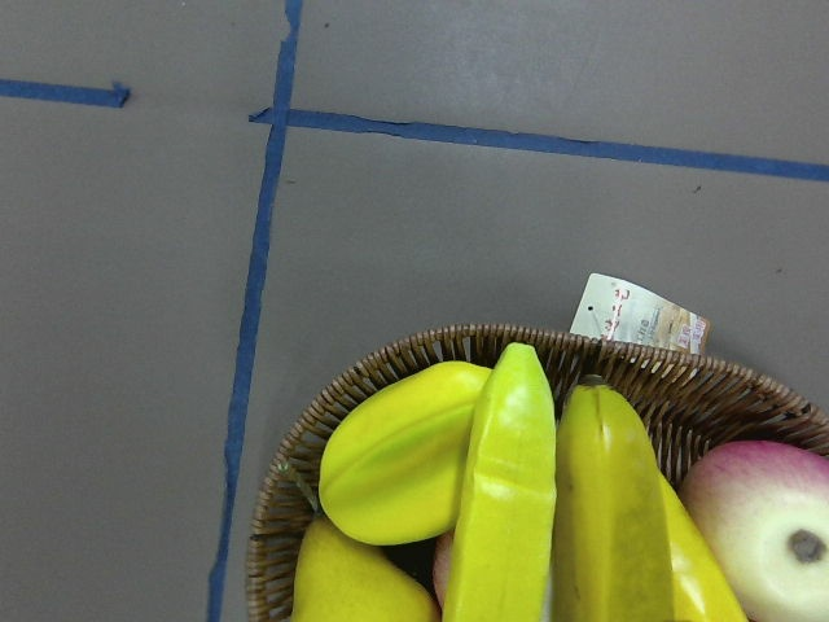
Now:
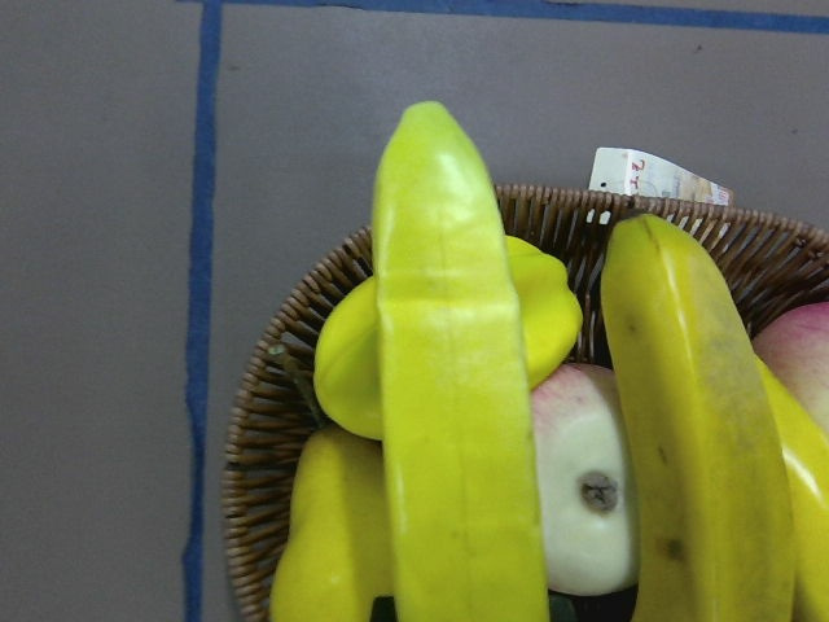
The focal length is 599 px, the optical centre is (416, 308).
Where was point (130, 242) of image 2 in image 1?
[194, 321]
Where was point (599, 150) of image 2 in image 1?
[591, 276]
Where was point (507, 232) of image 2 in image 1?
[492, 355]
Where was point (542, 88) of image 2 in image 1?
[549, 216]
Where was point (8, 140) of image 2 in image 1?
[109, 229]
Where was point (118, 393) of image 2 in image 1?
[175, 441]
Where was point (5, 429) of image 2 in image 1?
[88, 459]
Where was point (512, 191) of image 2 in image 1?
[497, 330]
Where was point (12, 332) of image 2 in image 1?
[99, 383]
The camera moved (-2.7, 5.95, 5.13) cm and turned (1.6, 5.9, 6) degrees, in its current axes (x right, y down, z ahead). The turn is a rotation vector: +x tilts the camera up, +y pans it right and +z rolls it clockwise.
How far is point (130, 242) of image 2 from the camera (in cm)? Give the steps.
Match in image 1: (194, 321)
Lens distortion: small
Without the rotation = (194, 321) rotated by (-1.6, -5.9, -6) degrees = (124, 366)
Shift in y = 366 − 242 = 124 px
Pixels from centre = 366 − 308 = 58 px
Depth = (focal length × move down − pixels from centre × move ahead) ÷ shift = (599 × 5.95 − 58 × 5.13) ÷ 124 = (3564.05 − 297.54) ÷ 124 = 3266.51 ÷ 124 = 26.3 cm
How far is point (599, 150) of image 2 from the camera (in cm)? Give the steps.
Match in image 1: (591, 276)
Lens distortion: small
Without the rotation = (591, 276) rotated by (-1.6, -5.9, -6) degrees = (522, 279)
Shift in y = 279 − 150 = 129 px
Pixels from centre = 279 − 308 = -29 px
Depth = (focal length × move down − pixels from centre × move ahead) ÷ shift = (599 × 5.95 − (-29) × 5.13) ÷ 129 = (3564.05 − (-148.77)) ÷ 129 = 3712.82 ÷ 129 = 28.8 cm
